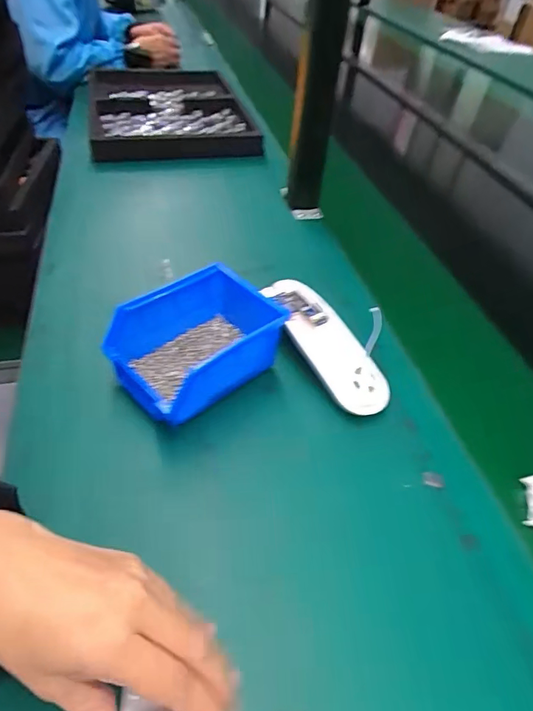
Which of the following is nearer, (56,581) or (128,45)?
(56,581)

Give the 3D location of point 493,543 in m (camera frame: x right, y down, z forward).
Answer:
(0.174, 0.144, 0.358)

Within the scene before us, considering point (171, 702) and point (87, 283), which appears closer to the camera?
point (171, 702)

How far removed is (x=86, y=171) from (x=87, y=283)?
0.252 m

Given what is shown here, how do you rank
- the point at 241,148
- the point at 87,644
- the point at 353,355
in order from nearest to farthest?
the point at 87,644
the point at 353,355
the point at 241,148

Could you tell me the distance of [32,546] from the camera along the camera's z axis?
0.241 metres

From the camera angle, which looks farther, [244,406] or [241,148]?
[241,148]

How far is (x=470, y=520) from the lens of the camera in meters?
0.371

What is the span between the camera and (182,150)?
2.656ft

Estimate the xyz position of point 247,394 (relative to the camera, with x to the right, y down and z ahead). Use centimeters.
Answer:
(-1.8, 3.7, 44.9)

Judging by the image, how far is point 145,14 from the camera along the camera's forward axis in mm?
1495

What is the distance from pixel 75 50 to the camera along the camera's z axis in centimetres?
97.1

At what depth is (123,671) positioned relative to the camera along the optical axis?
0.209 meters

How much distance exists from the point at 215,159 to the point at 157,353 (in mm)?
486

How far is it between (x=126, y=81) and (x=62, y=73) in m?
0.142

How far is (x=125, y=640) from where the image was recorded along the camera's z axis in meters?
0.213

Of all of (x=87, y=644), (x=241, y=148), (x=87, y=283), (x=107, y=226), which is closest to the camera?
(x=87, y=644)

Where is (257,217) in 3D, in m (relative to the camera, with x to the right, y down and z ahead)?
(-0.014, -0.211, 0.713)

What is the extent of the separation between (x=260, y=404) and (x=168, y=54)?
1.020 metres

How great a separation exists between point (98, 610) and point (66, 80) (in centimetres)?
114.9

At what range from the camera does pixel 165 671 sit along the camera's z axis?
21.8cm

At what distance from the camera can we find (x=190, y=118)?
89.8 centimetres

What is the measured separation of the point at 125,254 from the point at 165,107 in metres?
0.508
